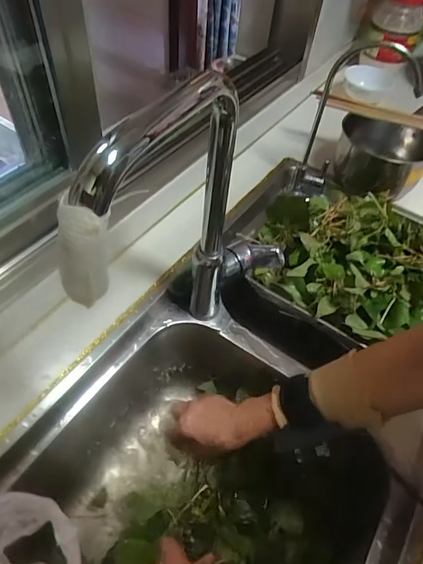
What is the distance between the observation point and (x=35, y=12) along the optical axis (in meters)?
0.345

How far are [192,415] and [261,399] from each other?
0.314 feet

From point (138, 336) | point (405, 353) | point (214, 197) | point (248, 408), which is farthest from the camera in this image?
point (138, 336)

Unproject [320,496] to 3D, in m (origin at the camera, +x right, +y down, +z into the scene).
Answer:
(0.142, 0.278, 0.525)

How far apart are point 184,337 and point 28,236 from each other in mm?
247

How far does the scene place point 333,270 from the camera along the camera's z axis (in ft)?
1.861

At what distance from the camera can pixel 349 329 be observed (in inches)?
21.57

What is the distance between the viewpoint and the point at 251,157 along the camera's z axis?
789mm

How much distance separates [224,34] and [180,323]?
1.733 meters

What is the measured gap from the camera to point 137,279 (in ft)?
1.933

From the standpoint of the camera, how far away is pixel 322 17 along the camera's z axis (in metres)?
0.803

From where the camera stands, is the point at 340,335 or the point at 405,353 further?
the point at 340,335

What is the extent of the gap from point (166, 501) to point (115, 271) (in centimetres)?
32.0

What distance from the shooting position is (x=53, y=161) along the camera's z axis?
1.521 ft

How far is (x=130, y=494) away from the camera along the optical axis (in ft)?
1.759

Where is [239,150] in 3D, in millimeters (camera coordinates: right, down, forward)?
(55, -257, 789)

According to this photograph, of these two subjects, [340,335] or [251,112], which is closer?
[340,335]

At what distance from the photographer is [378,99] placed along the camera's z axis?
91.0 centimetres

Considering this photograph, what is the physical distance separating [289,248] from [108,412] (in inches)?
14.55

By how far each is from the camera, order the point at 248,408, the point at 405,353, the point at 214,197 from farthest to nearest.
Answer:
the point at 248,408
the point at 214,197
the point at 405,353

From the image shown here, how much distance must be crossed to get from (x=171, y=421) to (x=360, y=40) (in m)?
1.009

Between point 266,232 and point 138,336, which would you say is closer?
point 138,336

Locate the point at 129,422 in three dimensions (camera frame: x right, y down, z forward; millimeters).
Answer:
(-120, 206, 592)
